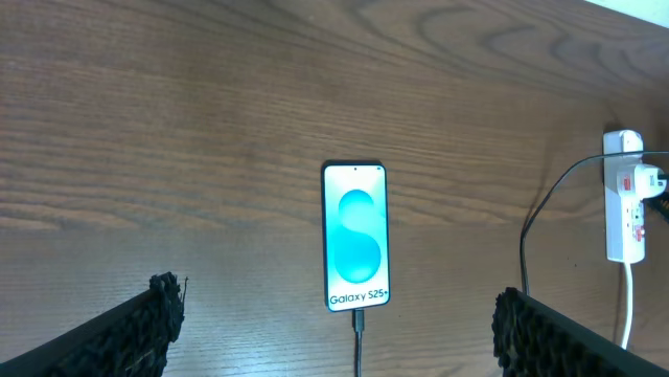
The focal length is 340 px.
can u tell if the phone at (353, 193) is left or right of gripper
Right

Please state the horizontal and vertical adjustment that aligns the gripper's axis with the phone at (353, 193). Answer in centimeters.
Right by 1.8 cm, then down by 9.6 cm

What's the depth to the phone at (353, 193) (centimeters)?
37.2 cm

